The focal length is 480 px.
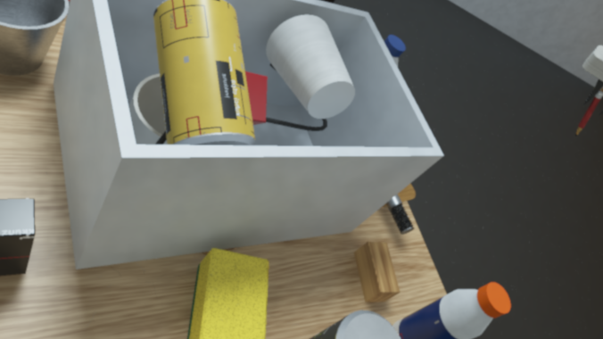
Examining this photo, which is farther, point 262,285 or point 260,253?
point 260,253

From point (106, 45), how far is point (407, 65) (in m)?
2.066

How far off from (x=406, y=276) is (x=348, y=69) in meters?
0.266

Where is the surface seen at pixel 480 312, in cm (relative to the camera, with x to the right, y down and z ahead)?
(16.8, 13.5, 44.1)

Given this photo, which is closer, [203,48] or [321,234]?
[203,48]

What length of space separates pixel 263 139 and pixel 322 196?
167 mm

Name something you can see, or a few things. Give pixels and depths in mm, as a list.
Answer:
- block (376,272): 528 mm
- cup (12,5): 487 mm
- can (202,71): 355 mm

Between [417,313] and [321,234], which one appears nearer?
[417,313]

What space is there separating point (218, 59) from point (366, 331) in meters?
0.236

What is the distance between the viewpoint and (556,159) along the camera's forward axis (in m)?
2.506

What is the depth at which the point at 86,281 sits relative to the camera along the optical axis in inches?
16.27

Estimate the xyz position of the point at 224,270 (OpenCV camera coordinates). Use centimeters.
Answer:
(-6.8, 9.0, 43.3)

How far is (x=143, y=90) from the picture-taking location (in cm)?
43.4

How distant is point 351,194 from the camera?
0.472 metres

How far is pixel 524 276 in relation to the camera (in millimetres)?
1804

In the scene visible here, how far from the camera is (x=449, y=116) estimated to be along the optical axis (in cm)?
218.7

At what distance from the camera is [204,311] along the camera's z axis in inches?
15.96

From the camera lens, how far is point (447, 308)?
0.462m
